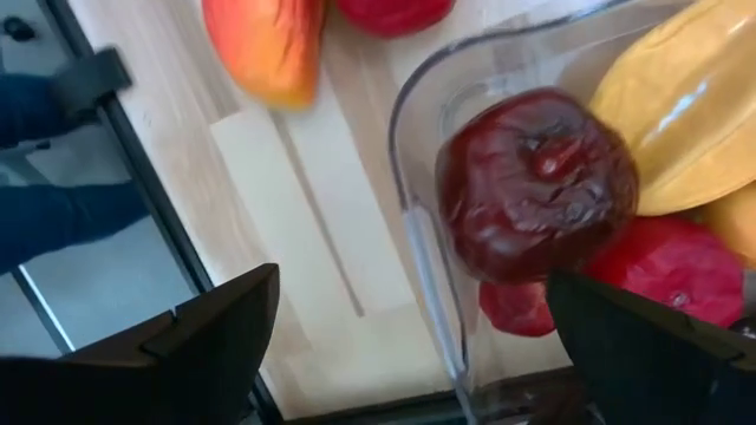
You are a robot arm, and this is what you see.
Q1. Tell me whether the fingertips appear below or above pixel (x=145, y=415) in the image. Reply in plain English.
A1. In the image, the fingertips are above pixel (x=145, y=415).

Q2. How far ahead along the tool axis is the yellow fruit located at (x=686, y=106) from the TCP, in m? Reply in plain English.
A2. The approach-axis offset between the TCP and the yellow fruit located at (x=686, y=106) is 0.058 metres.

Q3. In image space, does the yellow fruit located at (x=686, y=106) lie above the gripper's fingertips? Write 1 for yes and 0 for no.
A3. 1.

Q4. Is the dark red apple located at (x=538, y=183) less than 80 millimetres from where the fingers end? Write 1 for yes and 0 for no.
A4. 1

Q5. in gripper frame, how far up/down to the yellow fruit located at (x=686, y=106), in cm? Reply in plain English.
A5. The TCP, moving up or down in the gripper's frame to center on the yellow fruit located at (x=686, y=106), needs to go 4.3 centimetres up.

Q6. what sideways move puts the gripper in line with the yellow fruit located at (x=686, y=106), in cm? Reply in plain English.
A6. Centering the tool tip on the yellow fruit located at (x=686, y=106) calls for a sideways translation of 11.0 centimetres right.

